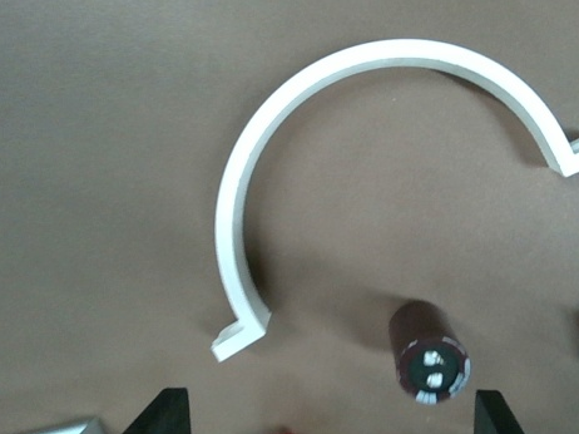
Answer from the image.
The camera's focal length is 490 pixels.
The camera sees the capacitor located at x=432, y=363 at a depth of 19.4 centimeters.
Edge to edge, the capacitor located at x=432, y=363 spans 2.8 centimeters.
